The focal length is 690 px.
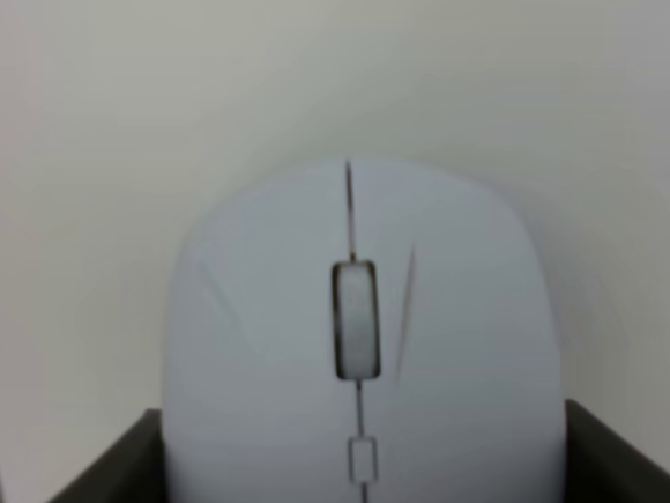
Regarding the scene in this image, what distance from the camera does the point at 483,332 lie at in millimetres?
103

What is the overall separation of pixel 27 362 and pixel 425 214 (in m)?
0.10

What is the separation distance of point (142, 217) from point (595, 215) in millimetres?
97

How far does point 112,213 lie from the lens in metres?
0.15

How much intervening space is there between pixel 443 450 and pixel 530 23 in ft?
0.29

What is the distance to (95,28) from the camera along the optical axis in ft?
0.46

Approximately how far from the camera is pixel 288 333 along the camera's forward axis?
0.10m

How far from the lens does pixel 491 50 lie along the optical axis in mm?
144

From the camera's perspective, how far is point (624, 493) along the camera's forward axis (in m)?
0.10

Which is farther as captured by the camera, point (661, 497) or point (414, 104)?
point (414, 104)

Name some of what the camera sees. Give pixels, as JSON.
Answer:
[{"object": "white mouse", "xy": [363, 339]}]

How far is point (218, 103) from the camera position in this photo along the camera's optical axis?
0.14 metres

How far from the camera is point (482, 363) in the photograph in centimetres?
10.3

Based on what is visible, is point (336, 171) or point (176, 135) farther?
point (176, 135)

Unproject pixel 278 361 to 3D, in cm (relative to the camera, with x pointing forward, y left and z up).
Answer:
(10.2, 0.8, -1.6)

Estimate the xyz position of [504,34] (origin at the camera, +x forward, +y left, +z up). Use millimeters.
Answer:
(144, -34, 44)

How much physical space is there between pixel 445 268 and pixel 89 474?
0.06m
